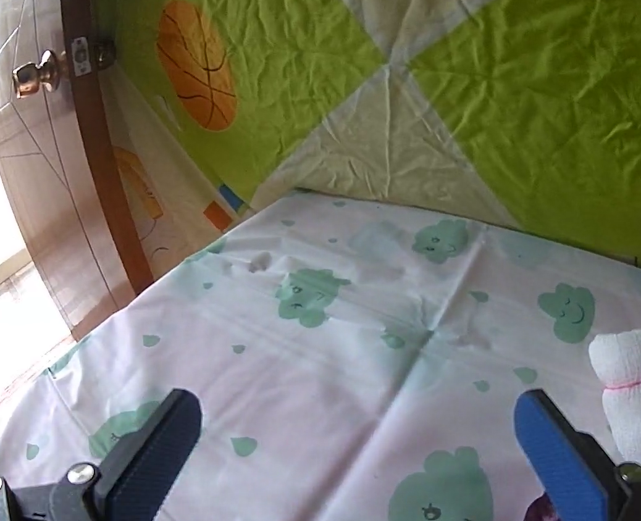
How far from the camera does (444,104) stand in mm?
254

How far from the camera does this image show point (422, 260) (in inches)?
11.16

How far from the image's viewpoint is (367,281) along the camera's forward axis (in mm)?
267

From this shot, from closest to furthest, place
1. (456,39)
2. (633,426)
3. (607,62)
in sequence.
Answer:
(633,426) → (607,62) → (456,39)

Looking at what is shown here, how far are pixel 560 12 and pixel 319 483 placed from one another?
30.2 cm

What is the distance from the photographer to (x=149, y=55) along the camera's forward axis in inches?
16.23

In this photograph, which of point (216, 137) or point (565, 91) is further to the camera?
point (216, 137)

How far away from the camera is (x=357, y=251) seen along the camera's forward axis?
30.2 cm

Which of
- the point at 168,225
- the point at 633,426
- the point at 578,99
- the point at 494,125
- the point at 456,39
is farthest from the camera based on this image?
the point at 168,225

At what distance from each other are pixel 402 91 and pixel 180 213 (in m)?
0.425

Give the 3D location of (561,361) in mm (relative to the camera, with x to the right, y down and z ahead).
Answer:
(142, 59, 185)

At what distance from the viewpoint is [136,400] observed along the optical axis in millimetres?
190

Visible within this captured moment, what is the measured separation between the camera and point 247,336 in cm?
23.0

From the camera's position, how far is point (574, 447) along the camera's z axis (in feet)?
0.219

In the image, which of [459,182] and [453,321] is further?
[459,182]

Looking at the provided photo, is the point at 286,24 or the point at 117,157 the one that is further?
the point at 117,157

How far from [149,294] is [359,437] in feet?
0.639

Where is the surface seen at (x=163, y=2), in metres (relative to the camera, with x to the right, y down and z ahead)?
(-0.191, -0.304, 0.341)

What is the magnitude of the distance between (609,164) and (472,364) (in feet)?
0.570

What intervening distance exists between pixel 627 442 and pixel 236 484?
0.183 meters

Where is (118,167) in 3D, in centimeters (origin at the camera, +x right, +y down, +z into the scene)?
(-32.5, -15.1, 53.0)

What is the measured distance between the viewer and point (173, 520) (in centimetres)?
13.0

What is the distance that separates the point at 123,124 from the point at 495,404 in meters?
0.606
